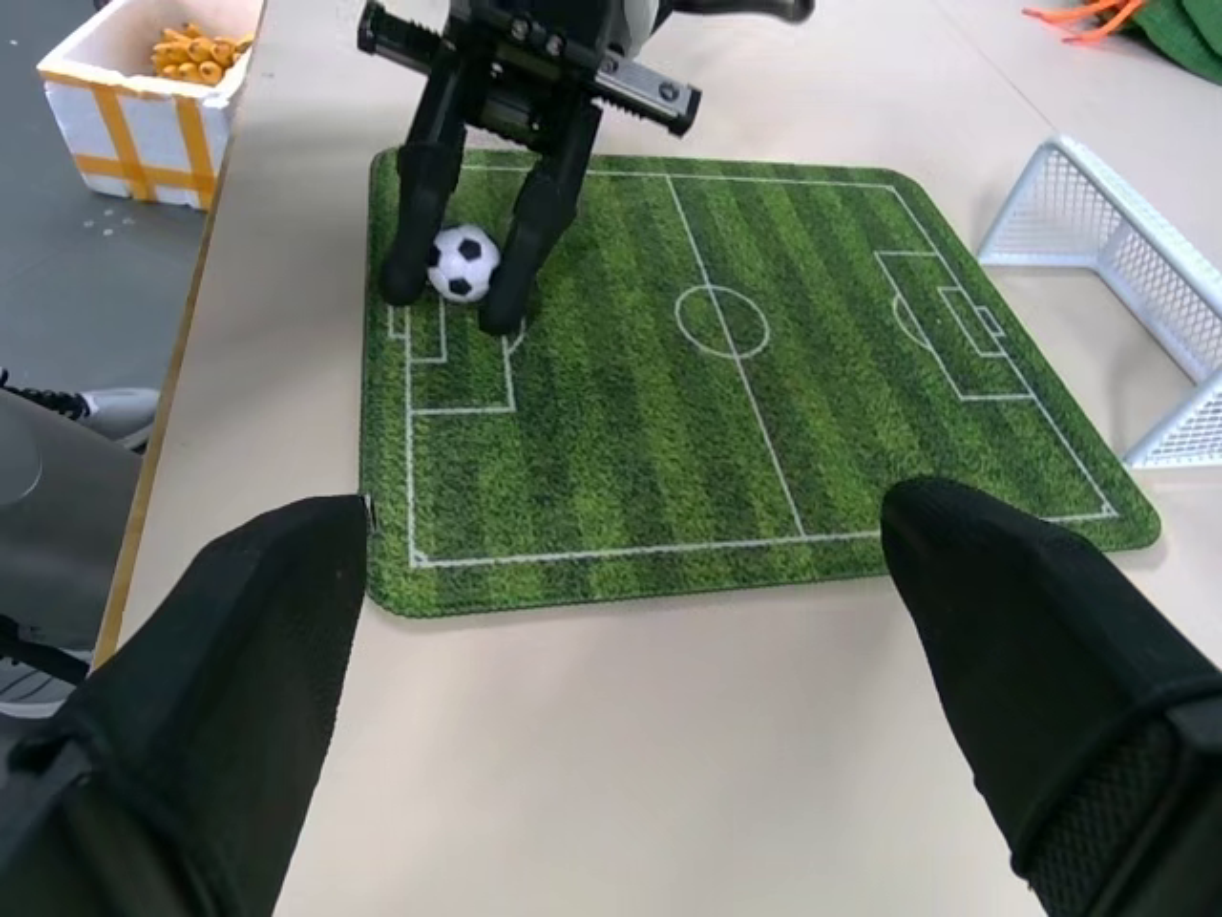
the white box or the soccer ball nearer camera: the soccer ball
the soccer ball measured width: 2 centimetres
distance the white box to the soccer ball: 145 centimetres
